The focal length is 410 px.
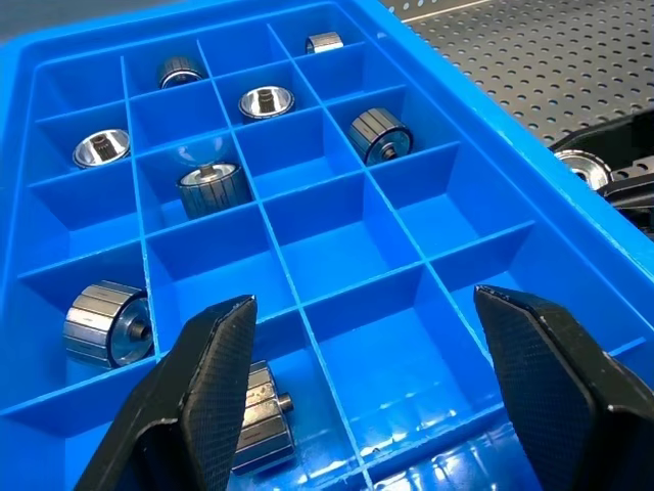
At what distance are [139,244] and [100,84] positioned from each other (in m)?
0.138

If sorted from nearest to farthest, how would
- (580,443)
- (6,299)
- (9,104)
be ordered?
1. (580,443)
2. (6,299)
3. (9,104)

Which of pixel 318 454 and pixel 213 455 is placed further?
pixel 318 454

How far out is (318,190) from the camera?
182 millimetres

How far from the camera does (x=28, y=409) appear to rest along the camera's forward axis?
4.82 inches

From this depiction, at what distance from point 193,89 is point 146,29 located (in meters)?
0.052

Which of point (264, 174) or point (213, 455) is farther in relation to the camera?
point (264, 174)

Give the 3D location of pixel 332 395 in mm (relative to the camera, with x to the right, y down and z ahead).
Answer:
(2, 46, 125)

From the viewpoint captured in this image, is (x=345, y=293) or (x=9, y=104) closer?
(x=345, y=293)

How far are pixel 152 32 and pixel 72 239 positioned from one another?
13.2cm

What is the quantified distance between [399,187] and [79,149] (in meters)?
0.168

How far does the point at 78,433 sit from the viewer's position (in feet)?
0.486

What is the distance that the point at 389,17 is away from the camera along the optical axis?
231 mm

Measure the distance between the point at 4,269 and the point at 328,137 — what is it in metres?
0.155

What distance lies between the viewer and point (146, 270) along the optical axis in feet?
0.506

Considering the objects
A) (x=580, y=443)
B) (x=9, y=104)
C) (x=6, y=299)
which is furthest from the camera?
(x=9, y=104)

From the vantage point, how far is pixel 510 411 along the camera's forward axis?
0.088 metres

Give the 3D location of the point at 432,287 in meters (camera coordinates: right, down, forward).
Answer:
(0.040, 0.015, 0.152)

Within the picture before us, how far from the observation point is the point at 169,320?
0.160 meters

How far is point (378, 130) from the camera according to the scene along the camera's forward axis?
0.662 ft

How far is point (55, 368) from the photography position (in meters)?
0.156

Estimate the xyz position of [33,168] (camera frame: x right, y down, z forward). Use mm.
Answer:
(-140, -39, 190)
